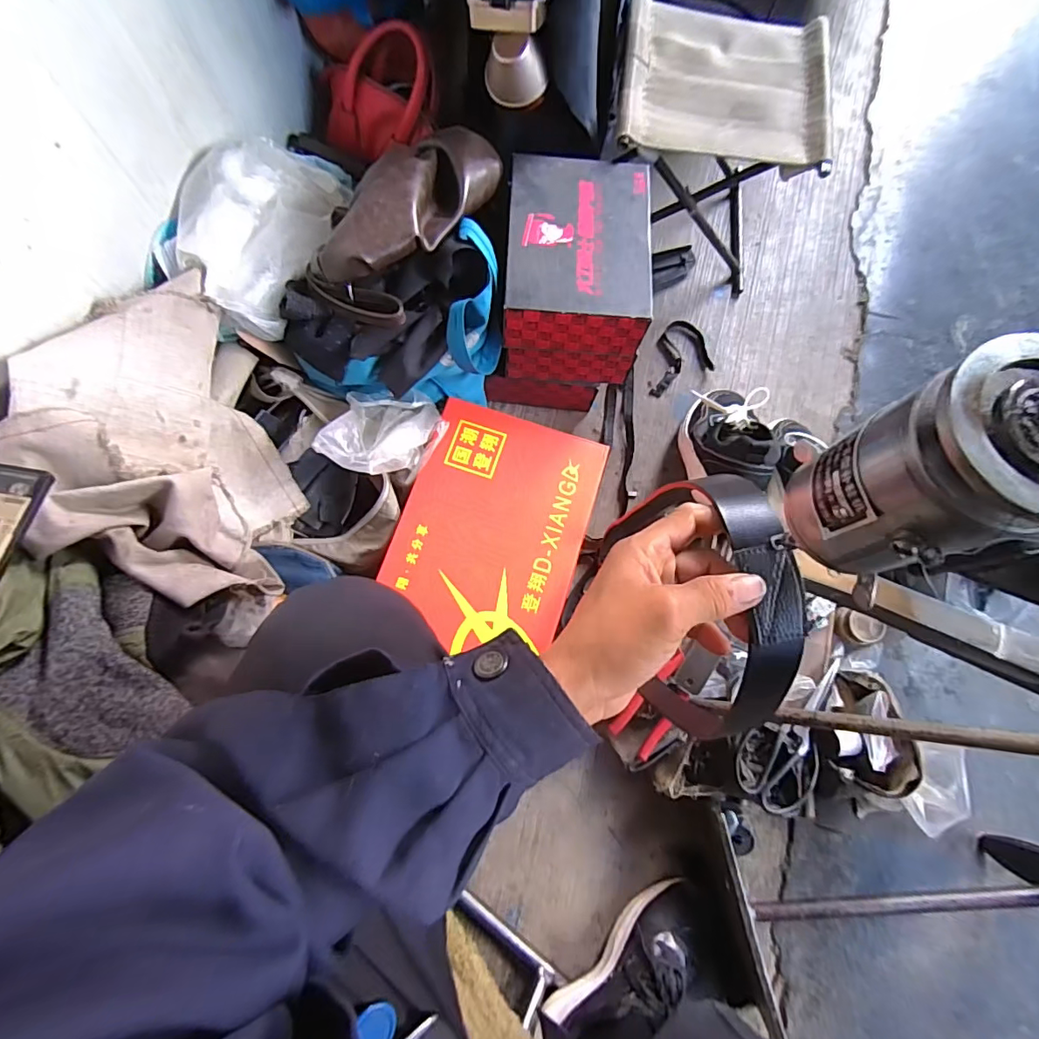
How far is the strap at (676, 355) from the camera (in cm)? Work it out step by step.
Endpoints: (690, 322), (650, 396)
Physical size: about 13.1 cm
Apparent size = sqrt((690 - 650)^2 + (396 - 322)^2) = 84 px
Focal length: about 520 px
Distance = focal length * physical size / apparent size = 520 * 13.1 / 84 = 81.1 cm
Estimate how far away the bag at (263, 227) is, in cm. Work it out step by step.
Endpoints: (322, 159), (240, 327)
Physical size: about 21.5 cm
Apparent size = sqrt((322 - 240)^2 + (327 - 159)^2) = 187 px
Distance = focal length * physical size / apparent size = 520 * 21.5 / 187 = 59.8 cm
